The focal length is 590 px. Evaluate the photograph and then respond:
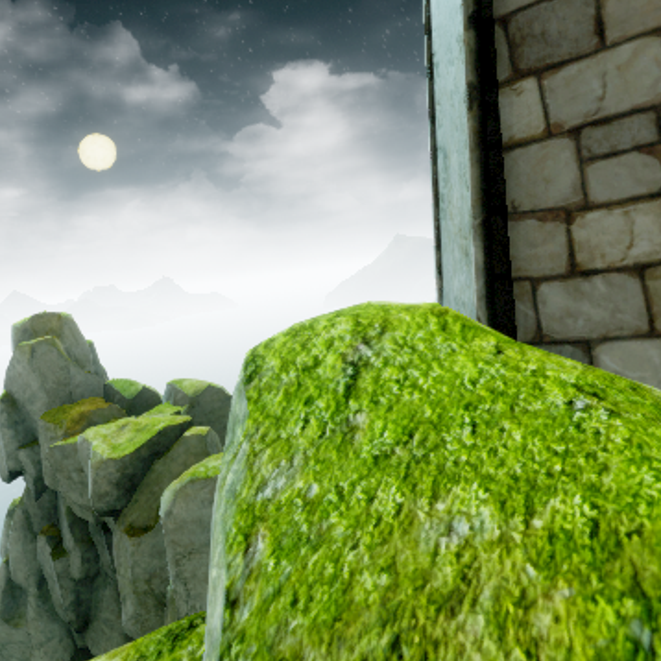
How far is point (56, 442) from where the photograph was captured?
65.9 ft

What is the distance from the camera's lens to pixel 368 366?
1517mm

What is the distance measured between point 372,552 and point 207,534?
13.4m

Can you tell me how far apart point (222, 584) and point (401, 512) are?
0.37 meters

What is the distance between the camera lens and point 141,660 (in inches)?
82.8

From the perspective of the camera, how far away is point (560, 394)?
1.21 m

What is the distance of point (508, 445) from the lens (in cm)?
114

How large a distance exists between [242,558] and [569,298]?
2.49 meters

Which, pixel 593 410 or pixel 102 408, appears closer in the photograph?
pixel 593 410

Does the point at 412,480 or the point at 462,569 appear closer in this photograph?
the point at 462,569

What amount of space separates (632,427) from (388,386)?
0.52 m

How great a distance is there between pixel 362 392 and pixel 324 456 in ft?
0.66

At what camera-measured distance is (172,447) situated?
57.6 ft

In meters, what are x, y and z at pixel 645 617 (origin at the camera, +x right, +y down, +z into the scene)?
(0.39, 0.35, 0.82)

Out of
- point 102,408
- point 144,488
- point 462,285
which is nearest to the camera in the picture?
point 462,285

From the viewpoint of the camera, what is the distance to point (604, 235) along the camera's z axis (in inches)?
118

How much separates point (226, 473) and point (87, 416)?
20.8 metres

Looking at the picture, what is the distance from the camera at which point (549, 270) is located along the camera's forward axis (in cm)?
319

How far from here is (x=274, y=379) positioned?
1.59 meters

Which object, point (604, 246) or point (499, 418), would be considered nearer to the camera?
point (499, 418)

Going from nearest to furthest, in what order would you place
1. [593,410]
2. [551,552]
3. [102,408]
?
[551,552], [593,410], [102,408]

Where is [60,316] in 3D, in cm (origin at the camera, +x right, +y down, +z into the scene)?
(-1111, -63, 2344)

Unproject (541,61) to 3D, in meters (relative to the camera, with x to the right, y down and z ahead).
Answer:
(1.10, -1.43, 3.05)
